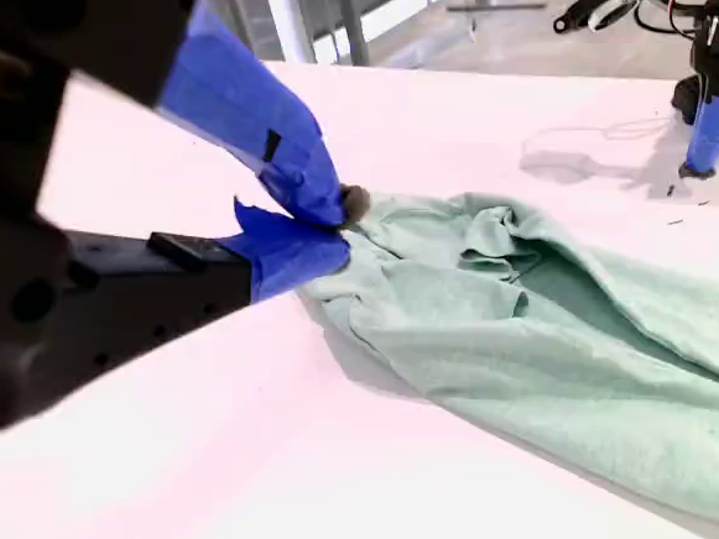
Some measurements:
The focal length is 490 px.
* **the shirt located at 567,336 depth (from camera):** 152 millimeters
* **range delta pixel 453,245 minus pixel 628,403:** 65 millimeters
* **straight-line distance pixel 453,245 to the shirt located at 567,336:** 72 millimeters
* **dist pixel 470,302 to pixel 508,208:** 51 millimeters
* **pixel 454,392 to pixel 628,403 dist:** 54 millimeters
* **pixel 559,262 distance from viewpoint:** 192 millimeters
* **pixel 470,302 camera distance:** 183 millimeters
